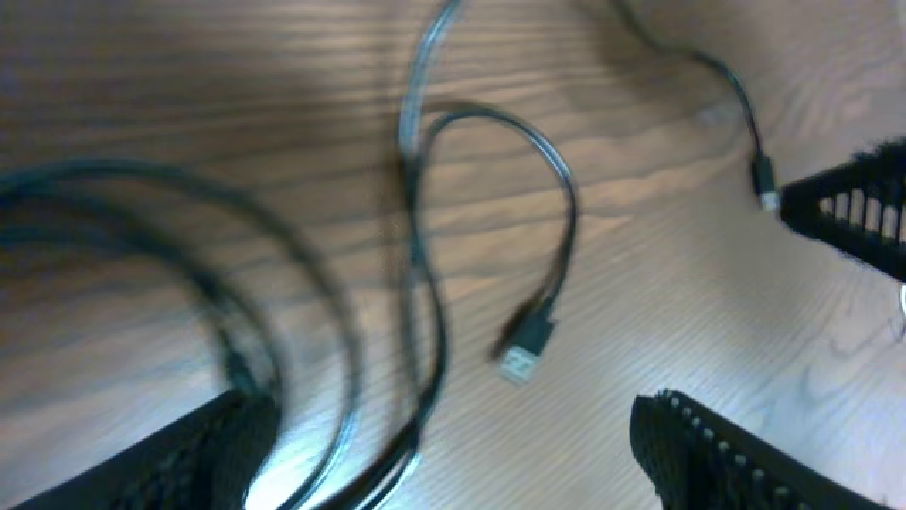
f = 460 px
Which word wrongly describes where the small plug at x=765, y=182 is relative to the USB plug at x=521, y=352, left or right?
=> left
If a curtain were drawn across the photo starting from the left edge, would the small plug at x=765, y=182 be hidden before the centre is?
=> no
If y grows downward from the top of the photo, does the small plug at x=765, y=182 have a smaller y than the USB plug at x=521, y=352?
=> yes
